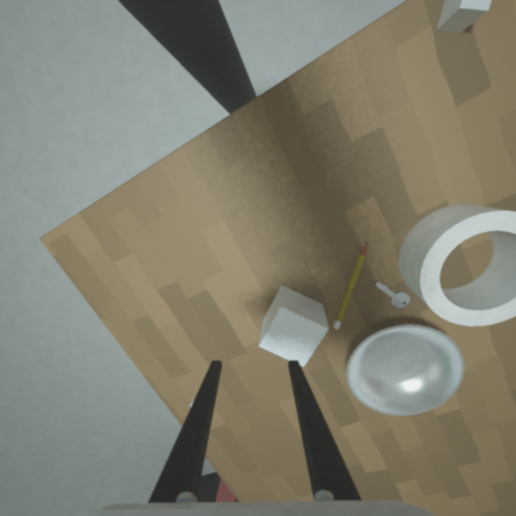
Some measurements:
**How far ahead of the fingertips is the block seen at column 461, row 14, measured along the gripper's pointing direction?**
8.4 cm

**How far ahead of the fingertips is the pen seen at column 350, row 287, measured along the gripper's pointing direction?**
14.0 cm

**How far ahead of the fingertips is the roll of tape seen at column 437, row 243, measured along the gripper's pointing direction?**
8.4 cm

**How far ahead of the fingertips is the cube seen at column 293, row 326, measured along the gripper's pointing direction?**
10.6 cm

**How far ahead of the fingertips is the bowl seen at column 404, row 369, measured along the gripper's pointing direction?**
14.9 cm

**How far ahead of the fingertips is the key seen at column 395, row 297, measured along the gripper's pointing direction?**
13.9 cm

